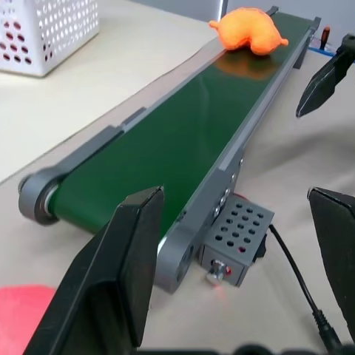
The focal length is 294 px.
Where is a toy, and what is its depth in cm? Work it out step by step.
Position in the image: (250, 30)
Opposite edges: (222, 45), (273, 21)
Apparent size = √((273 - 222)² + (45 - 21)²) = 56 px
Real size ≈ 7.9 cm
Depth = focal length × real size / apparent size = 294 × 7.9 / 56 = 41.5 cm
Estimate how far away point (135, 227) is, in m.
0.071
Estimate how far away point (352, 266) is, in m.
0.074
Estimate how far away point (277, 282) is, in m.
0.233
